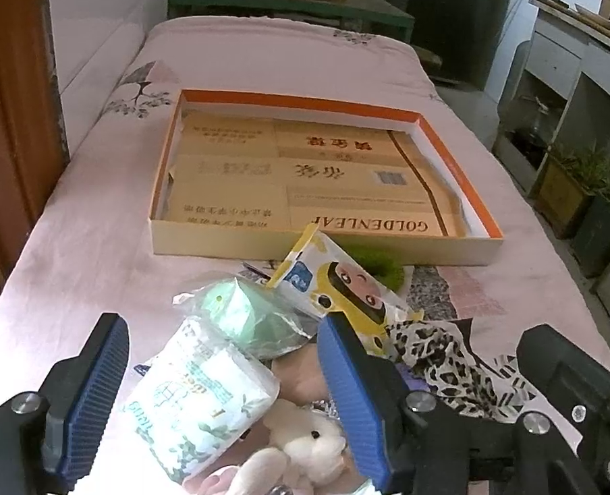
Query: What is the distance between the camera and the cream plush rabbit at (x=269, y=477), in m? Just the number.
Result: 0.166
Query: I need the actual distance from the white tissue pack at (x=200, y=393) to the cream plush rabbit at (x=269, y=477), not the on-screen one. (in m) Just the number.
Result: 0.051
Query: the yellow cartoon packet at (x=337, y=282) further than 0.4 m from cam
Write 1 for yes and 0 for no.
Result: 0
Query: I'd like to know the distance between point (x=206, y=117) and the yellow cartoon packet at (x=337, y=282). (in m) Just the number.
Result: 0.278
